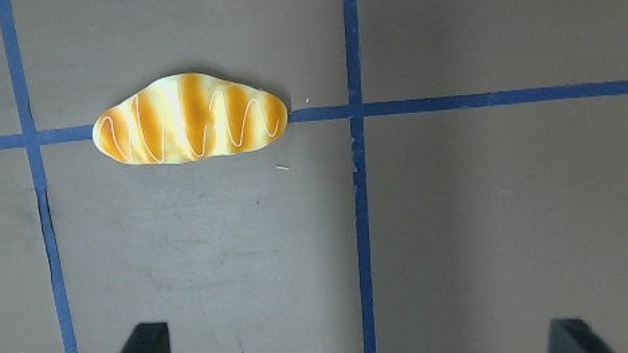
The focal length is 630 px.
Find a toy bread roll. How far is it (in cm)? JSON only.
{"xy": [191, 120], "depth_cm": 42.8}
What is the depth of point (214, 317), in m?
0.502
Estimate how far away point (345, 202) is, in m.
0.479
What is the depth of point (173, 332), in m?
0.505
